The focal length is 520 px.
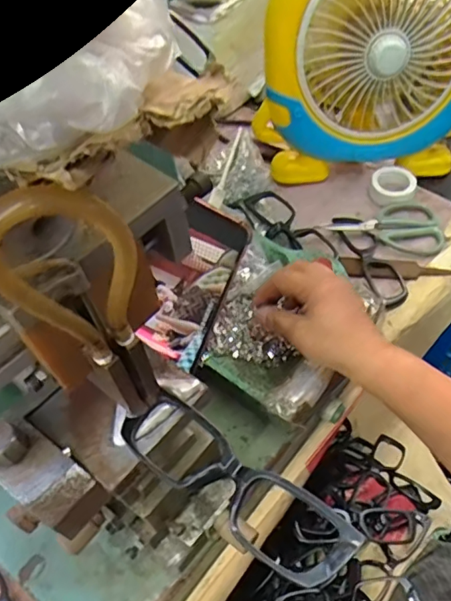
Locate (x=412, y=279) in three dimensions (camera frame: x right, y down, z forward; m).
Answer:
(0.206, -0.022, 0.555)

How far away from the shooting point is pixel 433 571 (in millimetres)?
486

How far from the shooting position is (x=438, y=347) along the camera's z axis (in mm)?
1065

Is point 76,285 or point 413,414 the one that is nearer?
point 76,285

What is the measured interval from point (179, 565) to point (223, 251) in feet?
0.795

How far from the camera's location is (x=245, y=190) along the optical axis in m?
0.637

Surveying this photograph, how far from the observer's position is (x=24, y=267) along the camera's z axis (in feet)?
0.658

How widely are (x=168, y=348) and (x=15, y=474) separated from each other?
0.565 feet

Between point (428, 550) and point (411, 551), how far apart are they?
2.4 cm

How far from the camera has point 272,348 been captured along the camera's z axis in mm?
459

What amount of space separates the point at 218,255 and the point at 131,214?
0.208 metres

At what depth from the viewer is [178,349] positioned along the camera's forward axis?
0.431 meters

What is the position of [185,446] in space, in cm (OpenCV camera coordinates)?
(-2.6, 9.7, 34.1)

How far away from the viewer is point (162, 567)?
0.371 metres

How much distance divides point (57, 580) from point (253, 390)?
0.200m

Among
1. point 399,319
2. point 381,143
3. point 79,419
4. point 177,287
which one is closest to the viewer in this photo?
point 79,419

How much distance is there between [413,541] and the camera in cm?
52.0

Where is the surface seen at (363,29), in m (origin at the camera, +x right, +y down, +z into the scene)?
(0.140, -0.269, 0.539)

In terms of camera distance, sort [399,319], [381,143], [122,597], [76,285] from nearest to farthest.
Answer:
[76,285]
[122,597]
[399,319]
[381,143]

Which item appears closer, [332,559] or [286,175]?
[332,559]

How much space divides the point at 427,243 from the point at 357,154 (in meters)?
0.148

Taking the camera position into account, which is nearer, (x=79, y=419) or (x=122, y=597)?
(x=79, y=419)

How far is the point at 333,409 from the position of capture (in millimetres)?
454
